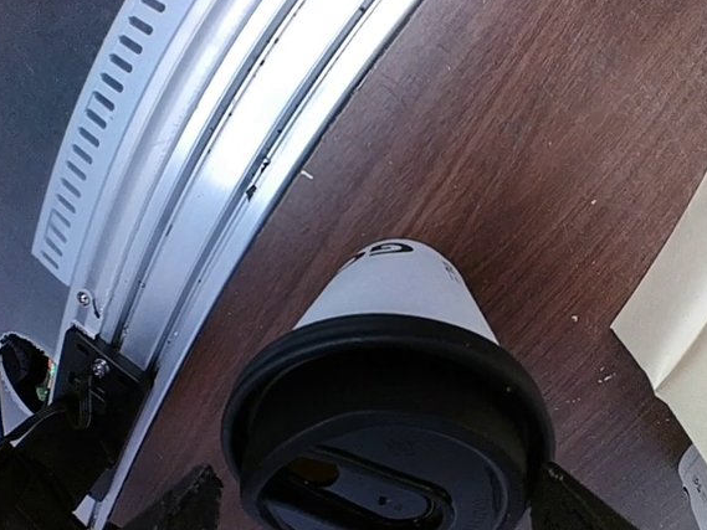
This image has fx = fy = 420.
Compare the point at (x=538, y=179) with the takeout coffee seen at (x=393, y=297): which one is closer to the camera?
the takeout coffee seen at (x=393, y=297)
Please report the distance between the lens and the point at (x=66, y=303). I need it in cm. No need to be exact. Write numbers in words.
twenty-three centimetres
Camera distance of the point at (x=512, y=50), in cm? No need to be exact. Write numbers in words.
sixteen centimetres
Is the point at (x=486, y=472) farther from the camera than the point at (x=208, y=72)?
no
What distance separates the point at (x=88, y=202) from the camera, in cm? No need to be exact. Write numbers in words.
twenty-one centimetres
